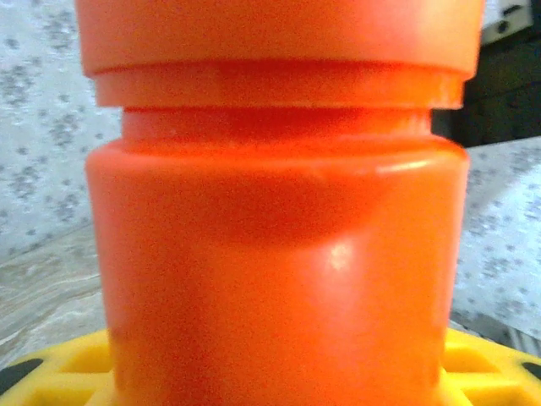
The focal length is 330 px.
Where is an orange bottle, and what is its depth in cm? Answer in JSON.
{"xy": [276, 194], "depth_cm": 4.2}
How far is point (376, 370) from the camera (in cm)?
5.0
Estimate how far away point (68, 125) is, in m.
0.468
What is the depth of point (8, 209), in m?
0.440
